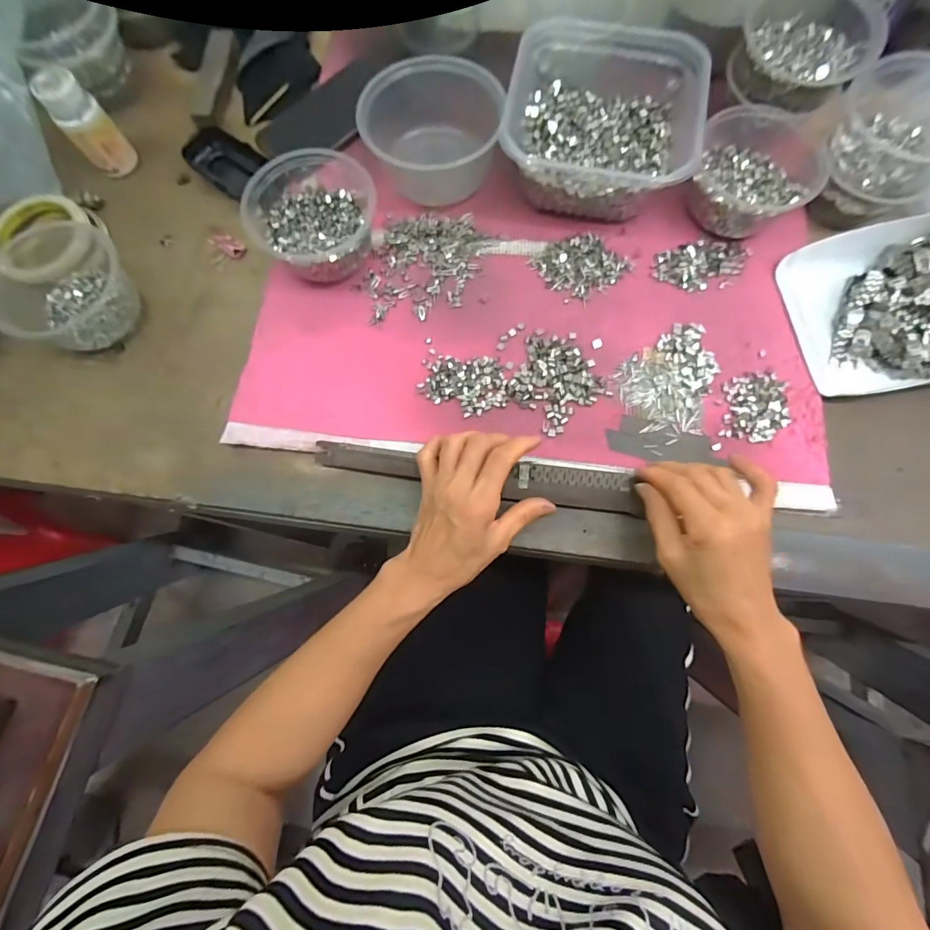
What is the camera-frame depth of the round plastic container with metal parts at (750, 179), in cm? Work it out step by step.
Edge pixels: (692, 178), (828, 177)
True size parallel to the image plane ~ 13.0 cm
Size in pixels = sqrt((828 - 692)**2 + (178 - 177)**2) = 136 px
Focal length ~ 450 px
Depth = focal length * true size / size in pixels = 450 * 13.0 / 136 = 43.0 cm
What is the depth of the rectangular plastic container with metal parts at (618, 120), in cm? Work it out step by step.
Edge pixels: (501, 120), (706, 118)
True size parallel to the image plane ~ 19.9 cm
Size in pixels = sqrt((706 - 501)**2 + (120 - 118)**2) = 205 px
Depth = focal length * true size / size in pixels = 450 * 19.9 / 205 = 43.7 cm
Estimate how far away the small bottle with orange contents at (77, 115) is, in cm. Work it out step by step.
Edge pixels: (39, 70), (129, 174)
True size parallel to the image plane ~ 13.9 cm
Size in pixels = sqrt((129 - 39)**2 + (174 - 70)**2) = 138 px
Depth = focal length * true size / size in pixels = 450 * 13.9 / 138 = 45.3 cm
